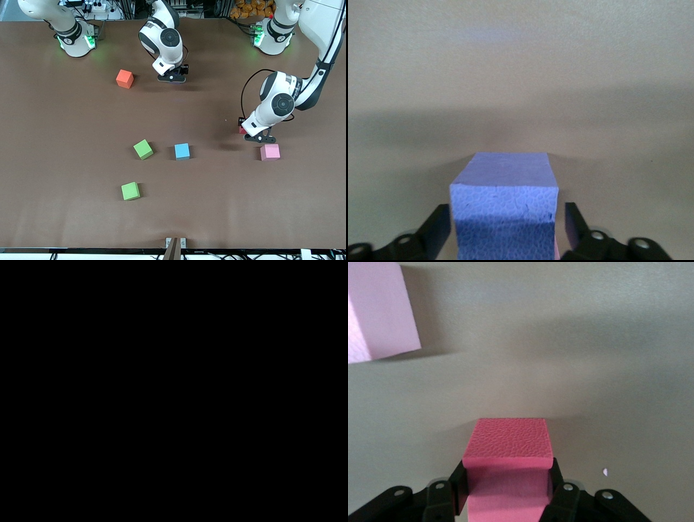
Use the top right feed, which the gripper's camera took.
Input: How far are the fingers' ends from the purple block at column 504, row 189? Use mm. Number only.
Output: 55
